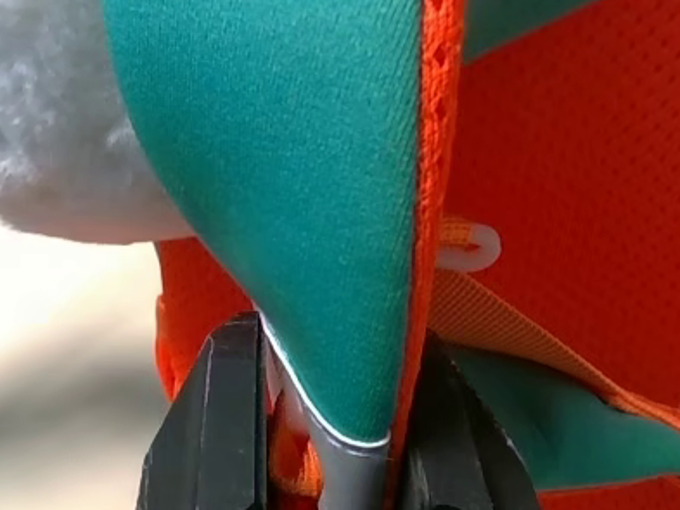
The spot at <6, 460> sits 30.7 centimetres from the camera.
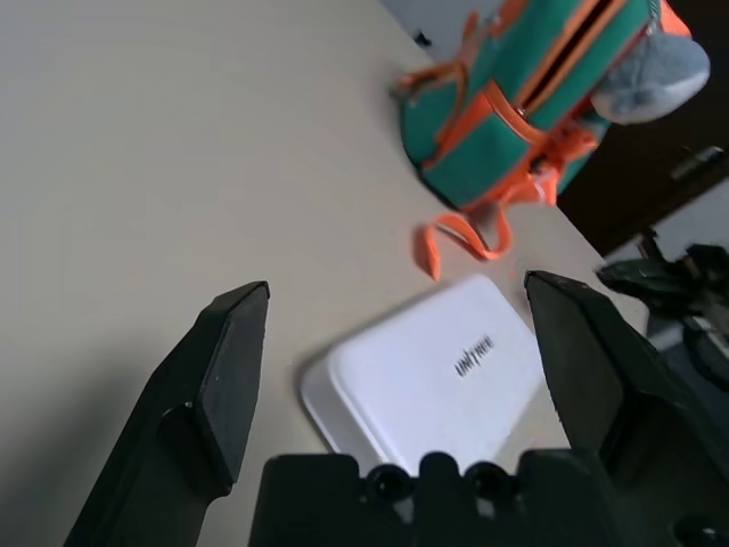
The spot at <306, 204> sits 28.8 centimetres from the camera.
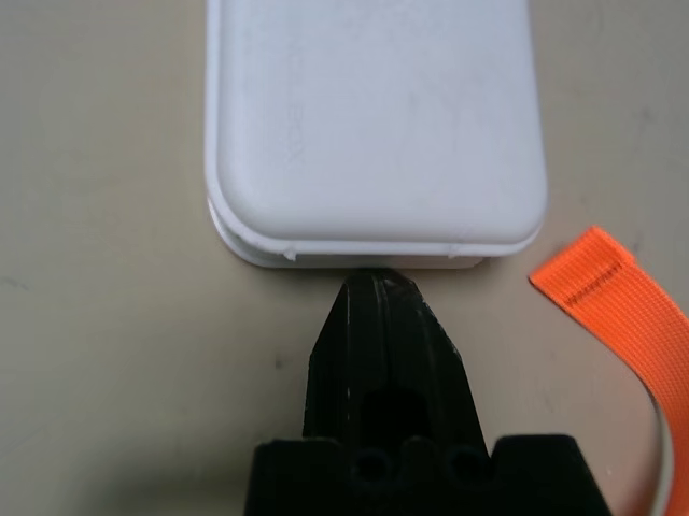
The spot at <474, 163> sits 10.0 centimetres from the camera.
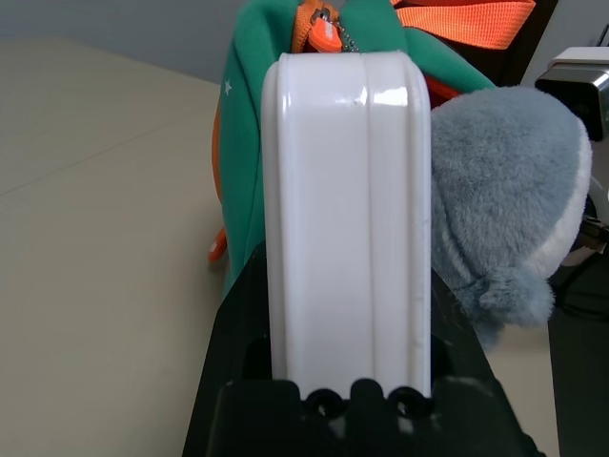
The spot at <343, 157> sits 6.8 centimetres from the camera.
